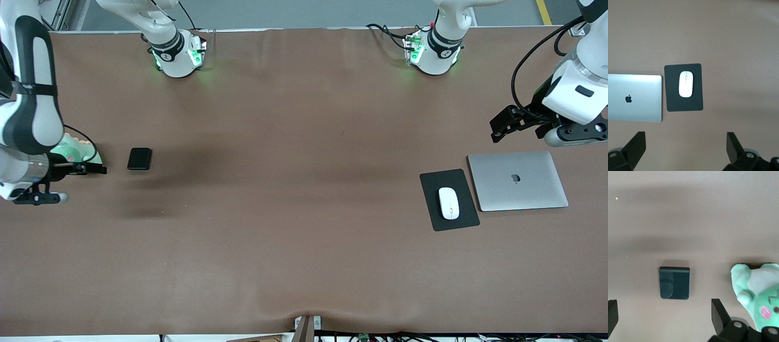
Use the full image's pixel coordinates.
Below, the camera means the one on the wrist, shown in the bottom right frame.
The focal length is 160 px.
From the current fingertip position, the green plush toy at (x=773, y=302) is reached by moving 148 mm right, 29 mm down and 52 mm forward.
